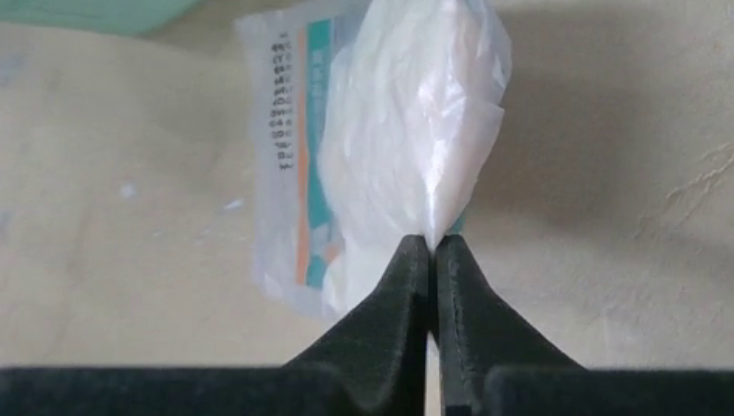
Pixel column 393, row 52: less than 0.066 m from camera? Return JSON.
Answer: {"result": false}
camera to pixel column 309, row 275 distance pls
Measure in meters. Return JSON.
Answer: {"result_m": 0.219}
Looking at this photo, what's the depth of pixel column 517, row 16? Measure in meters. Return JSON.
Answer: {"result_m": 0.198}
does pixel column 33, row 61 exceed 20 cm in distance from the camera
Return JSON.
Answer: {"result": true}
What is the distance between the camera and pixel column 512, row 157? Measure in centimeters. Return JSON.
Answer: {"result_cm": 20.6}
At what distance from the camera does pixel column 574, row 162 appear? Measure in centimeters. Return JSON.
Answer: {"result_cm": 19.7}
